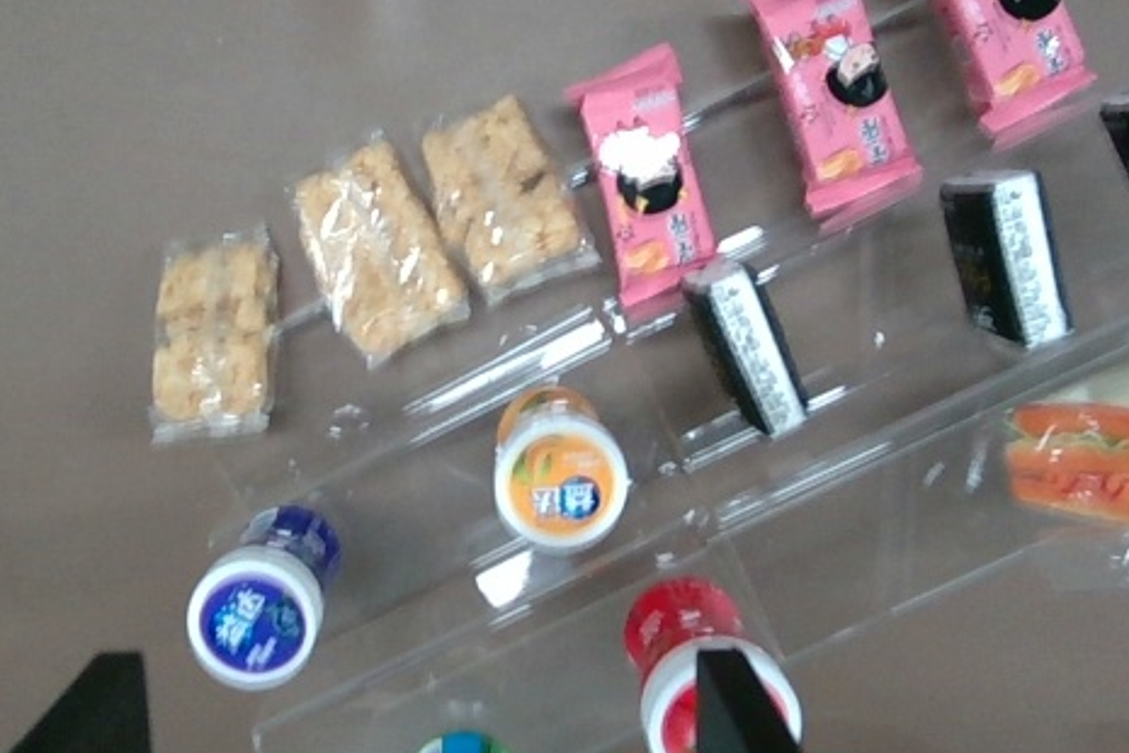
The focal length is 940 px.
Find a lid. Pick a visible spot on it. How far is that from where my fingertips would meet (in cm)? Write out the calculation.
Where the fingertips would meet: pixel (430, 658), depth ≈ 15.5 cm
Lid: pixel (253, 613), depth ≈ 39.3 cm
Ahead = object depth − fingertip depth = 39.3 − 15.5 = 23.8 cm
Right of the fingertips ≈ -8.9 cm
Down from the fingertips ≈ 6.3 cm
Straight-line distance = √(ahead² + right² + down²) = √(23.8² + (-8.9)² + 6.3²) = 26.2 cm
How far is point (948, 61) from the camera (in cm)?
52.7
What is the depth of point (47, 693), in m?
0.581
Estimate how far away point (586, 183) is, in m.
0.531
